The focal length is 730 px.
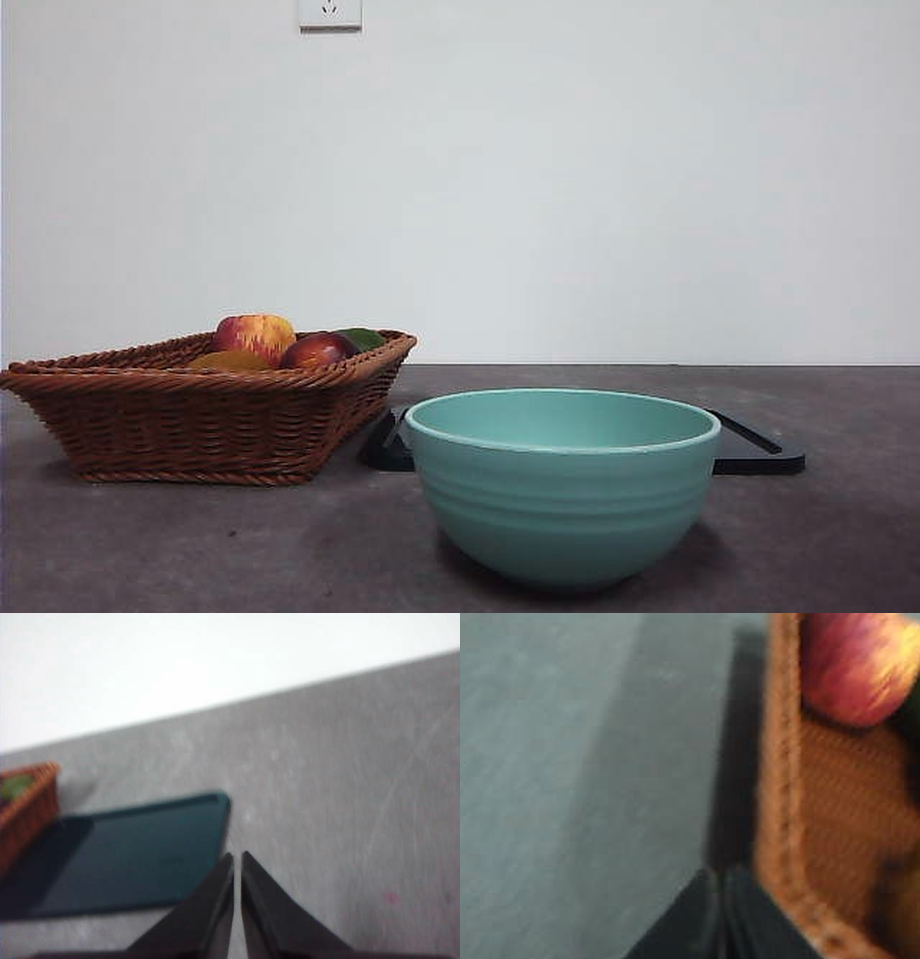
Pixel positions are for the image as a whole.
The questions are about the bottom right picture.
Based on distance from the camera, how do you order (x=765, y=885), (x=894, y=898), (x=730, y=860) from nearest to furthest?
(x=765, y=885) < (x=894, y=898) < (x=730, y=860)

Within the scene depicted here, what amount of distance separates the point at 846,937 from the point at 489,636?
0.773 ft

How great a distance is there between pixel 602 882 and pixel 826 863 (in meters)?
0.104

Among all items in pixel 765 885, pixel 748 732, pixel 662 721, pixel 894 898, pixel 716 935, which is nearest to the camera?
pixel 716 935

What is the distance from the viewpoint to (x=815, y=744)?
0.394 m

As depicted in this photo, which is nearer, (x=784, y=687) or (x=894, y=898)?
(x=894, y=898)

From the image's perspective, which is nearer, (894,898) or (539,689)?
(894,898)

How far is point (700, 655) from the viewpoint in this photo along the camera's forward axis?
17.18 inches

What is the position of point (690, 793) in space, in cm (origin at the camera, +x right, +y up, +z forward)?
(0.0, -0.4, 33.7)

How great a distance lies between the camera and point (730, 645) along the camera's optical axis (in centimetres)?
46.3

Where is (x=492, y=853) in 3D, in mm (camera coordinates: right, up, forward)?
(-70, -24, 269)

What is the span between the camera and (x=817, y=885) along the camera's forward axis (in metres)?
0.315

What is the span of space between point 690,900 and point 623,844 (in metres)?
0.189

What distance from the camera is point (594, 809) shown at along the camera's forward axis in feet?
1.000

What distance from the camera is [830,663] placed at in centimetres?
38.3

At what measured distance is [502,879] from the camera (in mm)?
262

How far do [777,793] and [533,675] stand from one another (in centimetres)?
15.1

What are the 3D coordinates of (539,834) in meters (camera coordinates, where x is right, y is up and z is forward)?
(-0.057, -0.018, 0.284)

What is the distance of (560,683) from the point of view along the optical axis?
1.175 ft

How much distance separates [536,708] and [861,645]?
0.557 ft

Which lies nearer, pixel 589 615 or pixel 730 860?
pixel 730 860

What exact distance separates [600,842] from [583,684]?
103 mm

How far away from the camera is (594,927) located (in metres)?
0.264
